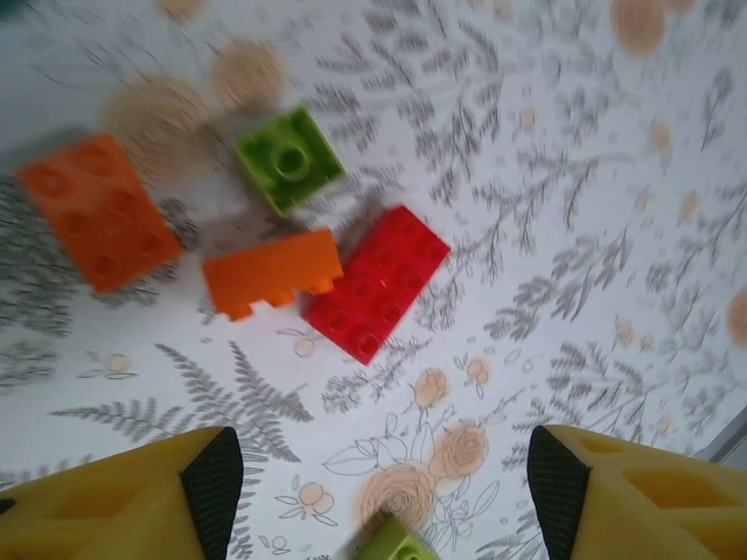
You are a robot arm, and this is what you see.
Question: I'm wondering whether the red lego at x=400, y=253 is less wide than 0.6 inches. (yes/no)
Answer: no

Question: Give an estimate of the overall length of the orange brick at x=86, y=189.
Answer: I'd say 2 inches.

Question: Is the orange brick at x=86, y=189 small enough across to fit a 3 inches opening? (yes/no)
Answer: yes

Question: Guess how far the small green brick at x=288, y=158 is from the lens.
Answer: Somewhere near 7 inches.

